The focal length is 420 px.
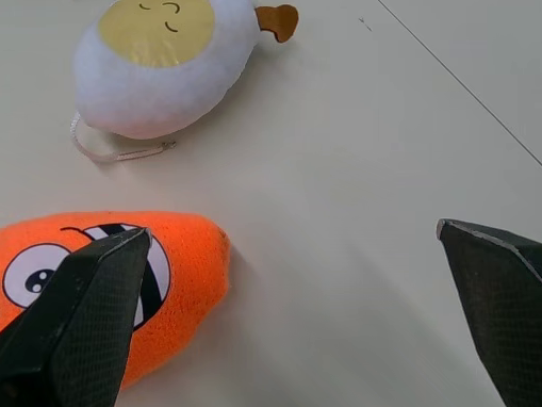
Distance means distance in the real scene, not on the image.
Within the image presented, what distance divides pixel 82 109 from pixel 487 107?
0.225m

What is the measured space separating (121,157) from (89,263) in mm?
162

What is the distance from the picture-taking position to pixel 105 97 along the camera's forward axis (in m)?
0.182

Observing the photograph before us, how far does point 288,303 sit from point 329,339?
0.077 feet

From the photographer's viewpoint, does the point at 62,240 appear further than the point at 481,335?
Yes

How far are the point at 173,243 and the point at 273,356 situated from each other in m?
0.067

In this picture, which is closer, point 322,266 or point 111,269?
point 111,269

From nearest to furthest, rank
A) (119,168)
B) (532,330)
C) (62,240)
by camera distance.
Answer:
(532,330)
(62,240)
(119,168)

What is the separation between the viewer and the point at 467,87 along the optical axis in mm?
257

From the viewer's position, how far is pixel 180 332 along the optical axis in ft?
0.487

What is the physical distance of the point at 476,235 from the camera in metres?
0.086

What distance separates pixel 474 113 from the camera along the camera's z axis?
24.8 cm

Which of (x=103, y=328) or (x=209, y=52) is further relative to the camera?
(x=209, y=52)

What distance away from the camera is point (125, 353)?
86 mm

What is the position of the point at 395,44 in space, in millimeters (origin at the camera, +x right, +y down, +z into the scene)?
(80, -103, 270)

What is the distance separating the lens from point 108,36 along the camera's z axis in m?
0.184

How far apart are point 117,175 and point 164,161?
31 millimetres

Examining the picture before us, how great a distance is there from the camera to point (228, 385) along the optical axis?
0.172 metres

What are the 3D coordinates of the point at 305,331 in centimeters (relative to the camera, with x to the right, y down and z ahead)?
(1.5, 5.6, 18.6)

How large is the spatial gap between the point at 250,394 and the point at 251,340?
0.070 feet

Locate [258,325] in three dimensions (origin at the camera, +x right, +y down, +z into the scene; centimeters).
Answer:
(-0.6, 5.3, 18.5)

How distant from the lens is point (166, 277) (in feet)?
0.481

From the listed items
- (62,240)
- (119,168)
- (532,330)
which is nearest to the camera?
(532,330)
